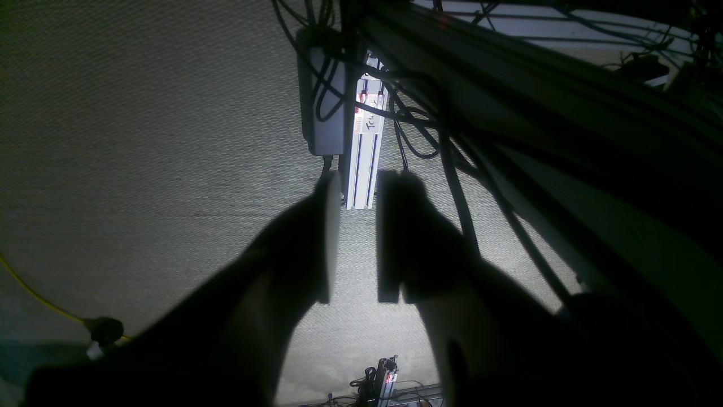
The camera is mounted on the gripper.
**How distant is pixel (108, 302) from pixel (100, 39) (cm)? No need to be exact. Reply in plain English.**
distance from pixel (100, 39) to pixel (108, 302) is roughly 70 centimeters

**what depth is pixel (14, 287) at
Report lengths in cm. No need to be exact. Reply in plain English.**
Pixel (14, 287) has a depth from the camera of 76 centimeters.

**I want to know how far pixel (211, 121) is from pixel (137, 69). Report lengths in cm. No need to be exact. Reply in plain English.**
The estimated distance from pixel (137, 69) to pixel (211, 121) is 14 centimeters.

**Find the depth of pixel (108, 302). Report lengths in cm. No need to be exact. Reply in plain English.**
The scene depth at pixel (108, 302) is 84 centimeters.

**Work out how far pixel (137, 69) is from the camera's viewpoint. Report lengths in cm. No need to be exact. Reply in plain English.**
Measured from the camera, pixel (137, 69) is 53 centimeters away.

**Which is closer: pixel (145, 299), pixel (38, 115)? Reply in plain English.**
Measured from the camera, the closer of pixel (145, 299) and pixel (38, 115) is pixel (38, 115).

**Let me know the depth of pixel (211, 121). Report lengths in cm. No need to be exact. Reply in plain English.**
Pixel (211, 121) has a depth from the camera of 60 centimeters.

